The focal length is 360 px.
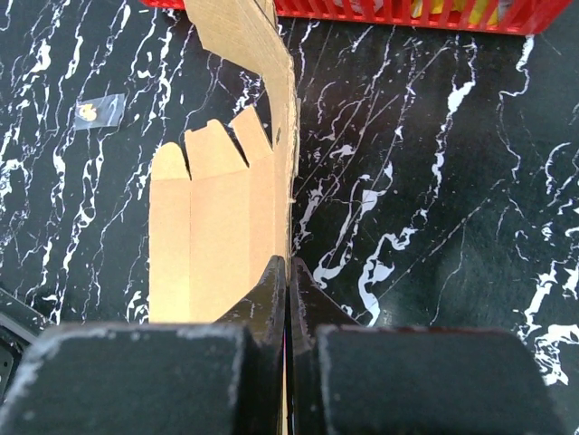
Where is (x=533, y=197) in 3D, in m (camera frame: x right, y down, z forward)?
(0.182, -0.018, 0.266)

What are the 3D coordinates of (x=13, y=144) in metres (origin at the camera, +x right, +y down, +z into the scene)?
(-0.357, -0.098, 0.447)

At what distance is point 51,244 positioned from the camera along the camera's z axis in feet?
1.369

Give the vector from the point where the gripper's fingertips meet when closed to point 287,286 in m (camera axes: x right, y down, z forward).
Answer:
(0.000, 0.001, -0.037)

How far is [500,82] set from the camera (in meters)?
0.277

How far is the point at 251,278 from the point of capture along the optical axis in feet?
1.018

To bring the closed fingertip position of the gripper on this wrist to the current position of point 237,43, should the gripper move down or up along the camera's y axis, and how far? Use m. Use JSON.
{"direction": "up", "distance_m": 0.121}

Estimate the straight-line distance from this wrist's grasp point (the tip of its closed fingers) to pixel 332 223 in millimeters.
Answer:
168

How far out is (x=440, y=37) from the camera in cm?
29.3

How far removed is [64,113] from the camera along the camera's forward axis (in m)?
0.422

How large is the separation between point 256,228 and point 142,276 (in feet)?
0.487

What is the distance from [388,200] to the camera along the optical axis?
0.299m

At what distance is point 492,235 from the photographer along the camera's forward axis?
273 mm

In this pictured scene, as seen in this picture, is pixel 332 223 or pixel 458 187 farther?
pixel 332 223

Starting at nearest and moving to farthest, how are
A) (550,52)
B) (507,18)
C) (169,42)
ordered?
1. (507,18)
2. (550,52)
3. (169,42)

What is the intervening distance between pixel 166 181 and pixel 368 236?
21.2 centimetres

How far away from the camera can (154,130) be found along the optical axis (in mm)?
378

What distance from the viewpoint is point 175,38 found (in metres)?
0.377

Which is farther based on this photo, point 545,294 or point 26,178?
point 26,178

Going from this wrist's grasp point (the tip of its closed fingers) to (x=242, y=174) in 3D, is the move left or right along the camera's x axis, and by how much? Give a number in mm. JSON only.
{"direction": "left", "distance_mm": 46}

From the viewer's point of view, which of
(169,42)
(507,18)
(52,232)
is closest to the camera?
(507,18)

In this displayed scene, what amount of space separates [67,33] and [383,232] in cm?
44.3

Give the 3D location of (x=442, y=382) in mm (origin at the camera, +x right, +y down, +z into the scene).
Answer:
(13, 14, 31)

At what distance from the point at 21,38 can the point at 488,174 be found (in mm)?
569

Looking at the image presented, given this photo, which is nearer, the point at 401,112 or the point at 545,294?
the point at 545,294

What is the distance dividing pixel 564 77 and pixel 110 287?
0.459m

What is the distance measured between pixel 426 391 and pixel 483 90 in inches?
12.22
